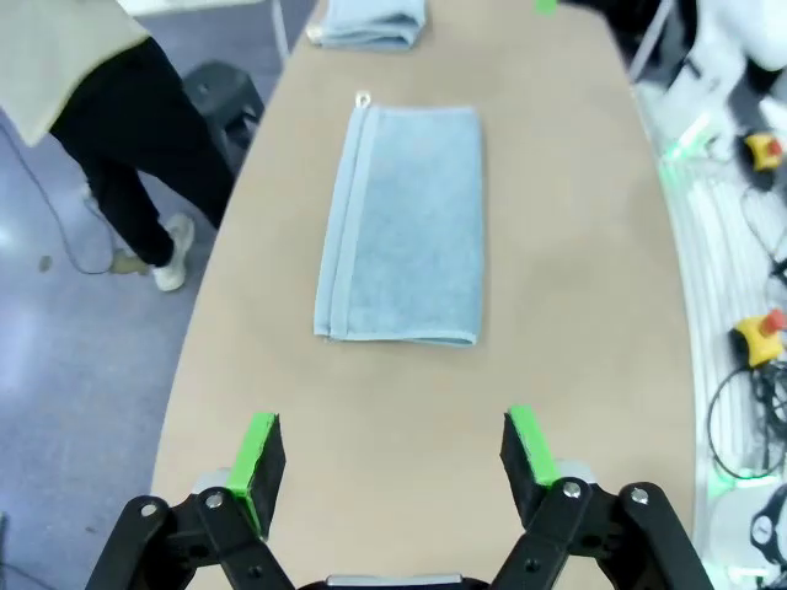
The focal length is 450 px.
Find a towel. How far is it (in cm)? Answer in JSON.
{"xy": [402, 252], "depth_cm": 50.2}
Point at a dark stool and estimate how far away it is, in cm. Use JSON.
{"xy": [219, 89], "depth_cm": 124.4}
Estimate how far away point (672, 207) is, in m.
0.713
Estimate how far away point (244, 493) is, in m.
0.098
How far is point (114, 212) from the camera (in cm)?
105.7
